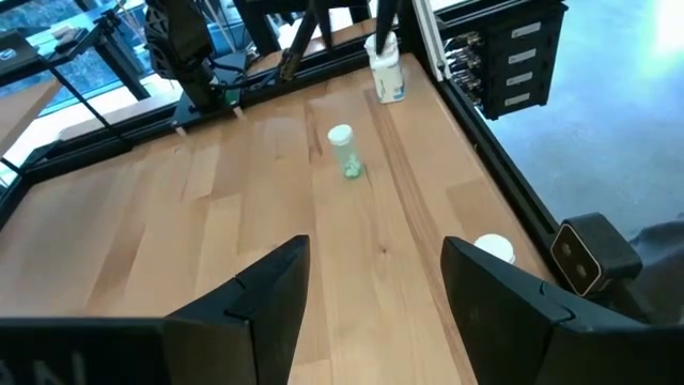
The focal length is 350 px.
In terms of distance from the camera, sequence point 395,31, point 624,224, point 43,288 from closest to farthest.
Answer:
point 43,288 → point 395,31 → point 624,224

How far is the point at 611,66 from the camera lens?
5.149ft

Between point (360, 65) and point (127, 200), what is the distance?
1.373 feet

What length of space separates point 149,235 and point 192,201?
6.9 centimetres

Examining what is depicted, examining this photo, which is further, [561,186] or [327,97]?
[561,186]

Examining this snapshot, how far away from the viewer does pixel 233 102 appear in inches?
22.40

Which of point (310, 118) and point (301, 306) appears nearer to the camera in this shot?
point (301, 306)

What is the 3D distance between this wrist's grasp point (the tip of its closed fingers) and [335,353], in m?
0.208

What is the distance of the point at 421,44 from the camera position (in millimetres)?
528

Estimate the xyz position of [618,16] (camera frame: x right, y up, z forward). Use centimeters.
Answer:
(144.3, 94.5, 180.7)

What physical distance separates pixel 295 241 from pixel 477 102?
24.88 inches

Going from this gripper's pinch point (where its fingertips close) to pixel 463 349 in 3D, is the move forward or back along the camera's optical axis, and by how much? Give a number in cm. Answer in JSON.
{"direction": "forward", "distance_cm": 15.1}

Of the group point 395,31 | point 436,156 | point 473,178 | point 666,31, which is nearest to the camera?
point 473,178

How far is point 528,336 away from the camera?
62 millimetres

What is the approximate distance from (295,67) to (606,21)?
80.72 inches

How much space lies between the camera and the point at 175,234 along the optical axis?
43.4cm

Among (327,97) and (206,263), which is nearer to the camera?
(206,263)

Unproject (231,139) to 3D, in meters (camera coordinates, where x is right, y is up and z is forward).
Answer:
(-0.179, 0.088, 0.543)

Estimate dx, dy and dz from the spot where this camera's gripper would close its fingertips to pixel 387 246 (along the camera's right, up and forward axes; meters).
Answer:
(0.031, -0.031, 0.228)

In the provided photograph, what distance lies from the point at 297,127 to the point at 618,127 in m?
1.418

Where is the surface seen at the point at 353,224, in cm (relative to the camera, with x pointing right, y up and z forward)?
(0.8, -3.0, 36.8)

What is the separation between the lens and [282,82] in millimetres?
572

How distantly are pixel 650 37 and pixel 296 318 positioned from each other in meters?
2.265

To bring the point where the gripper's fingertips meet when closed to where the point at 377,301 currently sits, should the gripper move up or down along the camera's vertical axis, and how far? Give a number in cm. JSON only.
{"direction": "down", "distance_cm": 7.4}

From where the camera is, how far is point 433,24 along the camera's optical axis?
484 mm

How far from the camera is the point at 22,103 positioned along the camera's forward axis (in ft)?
1.540

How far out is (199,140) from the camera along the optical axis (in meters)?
0.568
